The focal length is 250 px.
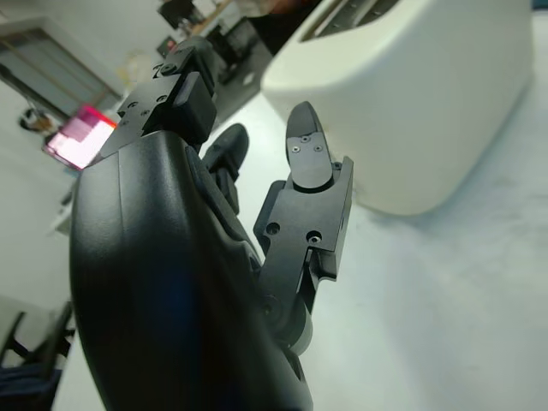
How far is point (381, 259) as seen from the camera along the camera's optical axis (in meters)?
0.231

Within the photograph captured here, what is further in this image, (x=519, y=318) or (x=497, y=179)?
(x=497, y=179)

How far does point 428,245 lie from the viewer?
0.709ft

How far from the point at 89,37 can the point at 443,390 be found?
13.775ft

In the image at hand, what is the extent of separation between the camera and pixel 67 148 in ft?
6.186

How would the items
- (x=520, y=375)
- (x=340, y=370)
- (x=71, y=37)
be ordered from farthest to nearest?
(x=71, y=37) → (x=340, y=370) → (x=520, y=375)

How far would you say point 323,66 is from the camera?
6.49 inches

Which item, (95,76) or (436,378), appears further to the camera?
(95,76)

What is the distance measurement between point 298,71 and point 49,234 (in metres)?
2.287

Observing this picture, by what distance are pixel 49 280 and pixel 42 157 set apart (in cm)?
95.6

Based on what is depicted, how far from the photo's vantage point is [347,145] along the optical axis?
0.186m

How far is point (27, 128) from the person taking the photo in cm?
195.8

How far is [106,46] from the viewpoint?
10.033 ft

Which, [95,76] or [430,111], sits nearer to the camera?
[430,111]

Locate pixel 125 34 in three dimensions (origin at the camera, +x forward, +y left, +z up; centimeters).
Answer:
(297.4, 167.5, 193.6)

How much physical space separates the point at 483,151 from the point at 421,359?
0.590 ft

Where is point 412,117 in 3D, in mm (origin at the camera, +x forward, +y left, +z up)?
(165, -94, 53)

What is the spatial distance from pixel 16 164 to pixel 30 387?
161.2cm

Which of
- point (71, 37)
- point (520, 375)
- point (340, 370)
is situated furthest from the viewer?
point (71, 37)

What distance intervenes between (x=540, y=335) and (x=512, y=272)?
0.135 feet

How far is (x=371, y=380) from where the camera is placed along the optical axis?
0.612ft

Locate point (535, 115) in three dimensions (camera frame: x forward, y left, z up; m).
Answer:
(0.218, -0.237, 0.074)

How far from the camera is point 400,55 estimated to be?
142 millimetres
